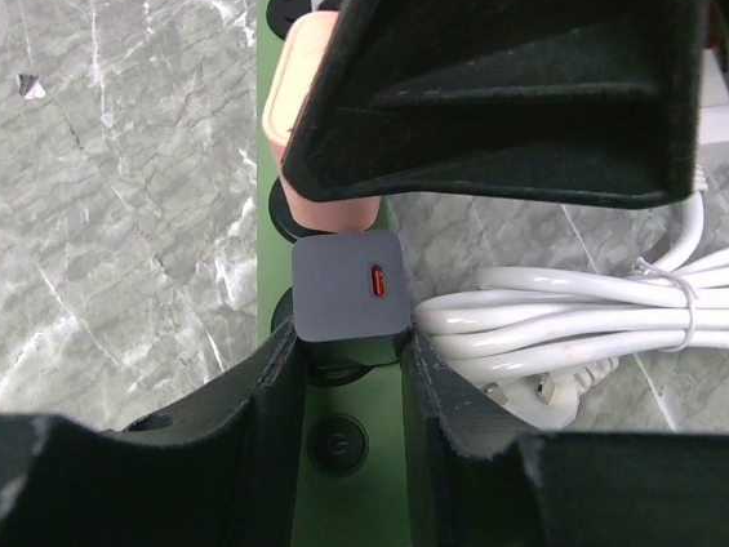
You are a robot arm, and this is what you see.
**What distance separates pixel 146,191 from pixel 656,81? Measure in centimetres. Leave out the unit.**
18.9

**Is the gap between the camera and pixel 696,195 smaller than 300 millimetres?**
Yes

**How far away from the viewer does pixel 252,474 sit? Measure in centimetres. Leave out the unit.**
6.9

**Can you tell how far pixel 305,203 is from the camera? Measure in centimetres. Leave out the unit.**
12.9

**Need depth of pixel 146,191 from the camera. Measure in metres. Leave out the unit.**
0.206

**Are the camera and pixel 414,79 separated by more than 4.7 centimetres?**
Yes

